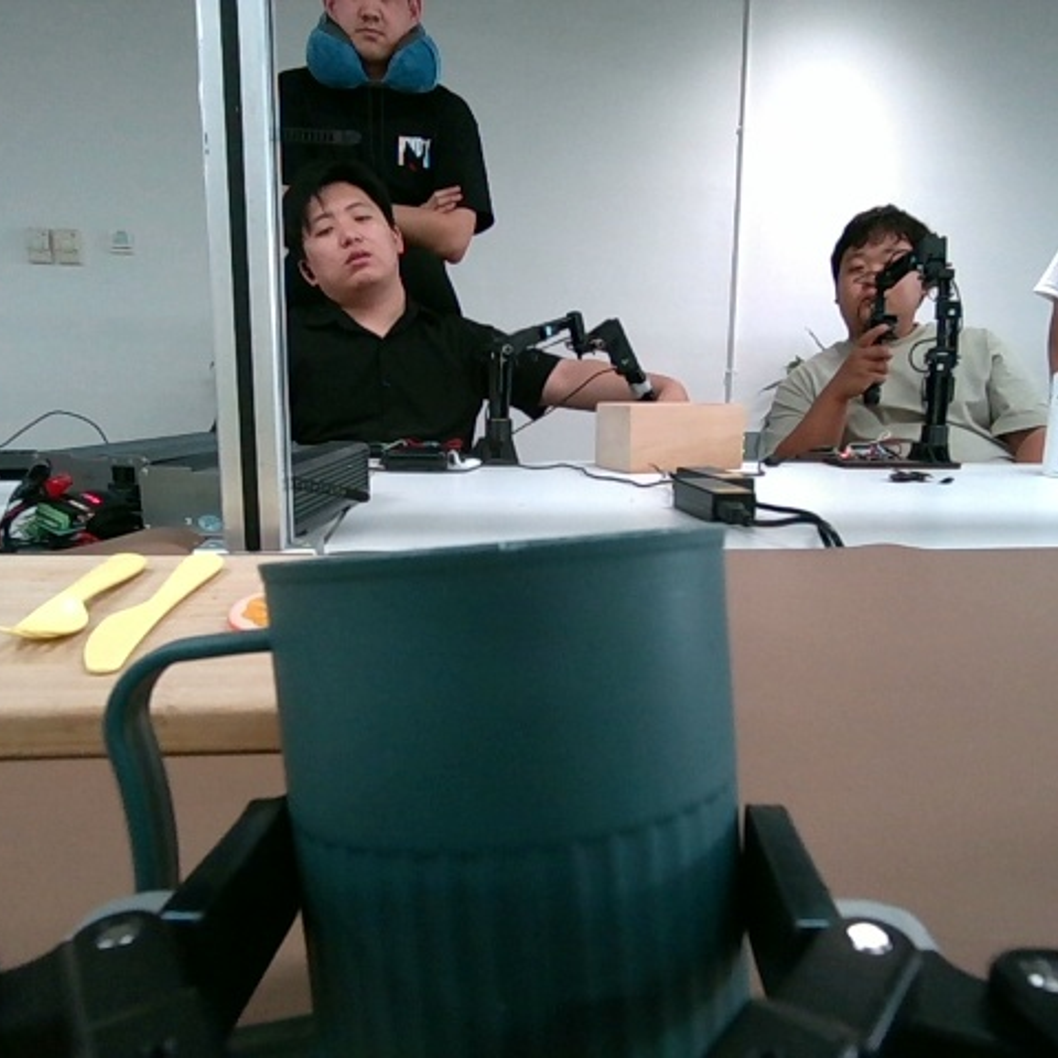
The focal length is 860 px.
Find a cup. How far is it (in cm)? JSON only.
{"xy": [505, 715], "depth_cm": 11.0}
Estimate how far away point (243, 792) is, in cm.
26.3
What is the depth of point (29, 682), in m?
0.31
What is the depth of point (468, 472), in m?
1.15
